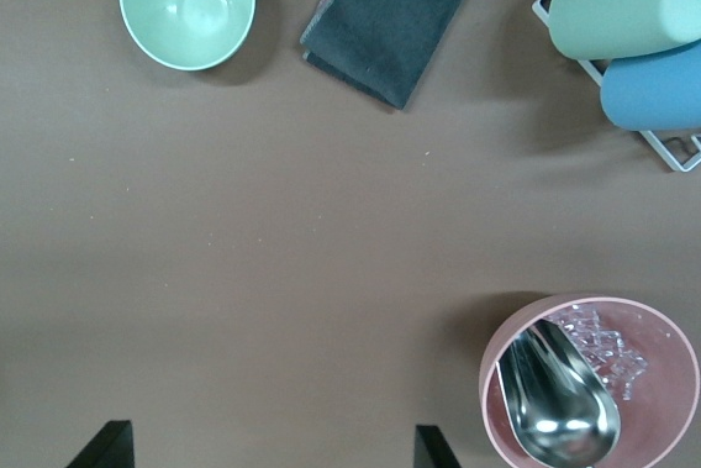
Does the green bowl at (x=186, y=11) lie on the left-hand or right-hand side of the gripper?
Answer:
Confirmed: left.
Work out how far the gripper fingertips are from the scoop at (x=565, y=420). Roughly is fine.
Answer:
Close to 40 centimetres.
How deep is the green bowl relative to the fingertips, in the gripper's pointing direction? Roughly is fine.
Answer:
32 centimetres.
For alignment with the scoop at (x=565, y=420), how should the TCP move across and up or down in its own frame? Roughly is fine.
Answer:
Go 26 centimetres right and 12 centimetres down.
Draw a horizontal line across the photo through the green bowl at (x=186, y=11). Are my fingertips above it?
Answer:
No.
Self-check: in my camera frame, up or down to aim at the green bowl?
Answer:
Move up in the image.
